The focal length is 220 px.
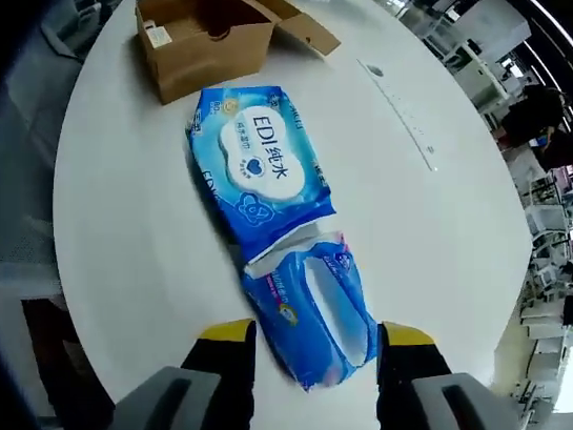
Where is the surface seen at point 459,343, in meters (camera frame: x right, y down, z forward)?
(0.289, 0.224, 0.246)

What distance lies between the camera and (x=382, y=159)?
0.985ft

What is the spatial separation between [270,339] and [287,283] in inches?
2.92

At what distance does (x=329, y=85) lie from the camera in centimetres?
32.1

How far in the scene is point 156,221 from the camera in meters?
0.20

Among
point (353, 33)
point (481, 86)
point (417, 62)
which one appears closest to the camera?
point (353, 33)

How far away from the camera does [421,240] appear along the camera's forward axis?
0.913 feet

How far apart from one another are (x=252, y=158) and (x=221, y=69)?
0.16 meters

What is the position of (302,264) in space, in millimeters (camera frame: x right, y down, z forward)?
(12, 38, 166)

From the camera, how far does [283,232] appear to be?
0.624 feet

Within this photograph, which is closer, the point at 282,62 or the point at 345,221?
the point at 345,221

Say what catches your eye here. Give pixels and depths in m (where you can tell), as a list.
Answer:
- brown cardboard shoe box (206,34)
- round white table (127,191): 0.197 m

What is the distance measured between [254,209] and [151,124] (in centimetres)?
18.2

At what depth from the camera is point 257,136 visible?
0.698ft

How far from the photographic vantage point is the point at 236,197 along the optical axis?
19.2cm

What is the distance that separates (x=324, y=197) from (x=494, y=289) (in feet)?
1.53

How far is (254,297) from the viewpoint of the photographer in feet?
0.59

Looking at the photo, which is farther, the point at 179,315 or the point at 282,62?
the point at 282,62
